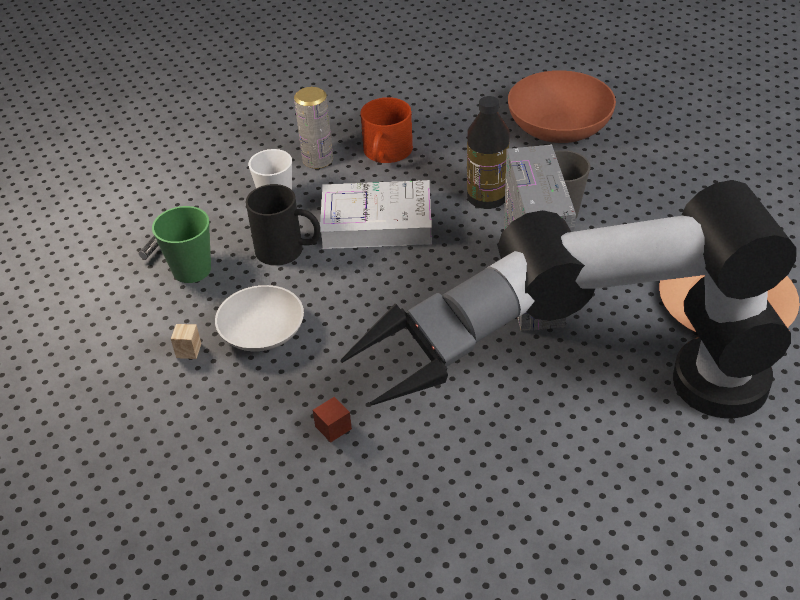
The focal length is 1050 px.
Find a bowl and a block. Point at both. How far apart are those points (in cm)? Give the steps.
Bowl: at (259, 318), depth ~ 153.2 cm
Block: at (186, 341), depth ~ 146.0 cm
Gap across the image ~ 9.7 cm
Depth gap = 153.2 - 146.0 = 7.2 cm
Straight-line distance = sqrt(gap across the image**2 + depth gap**2) = sqrt(9.7**2 + 7.2**2) = 12.1 cm
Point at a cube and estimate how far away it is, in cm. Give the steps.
Position in the image: (332, 419)
Edge pixels: (322, 404), (342, 434)
Apparent size = sqrt((342 - 322)**2 + (434 - 404)**2) = 36 px
Real size ~ 4.7 cm
Depth = focal length * real size / apparent size = 1050 * 4.7 / 36 = 137.1 cm
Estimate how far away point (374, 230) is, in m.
1.618
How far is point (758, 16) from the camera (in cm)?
208.5
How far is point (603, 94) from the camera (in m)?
1.840
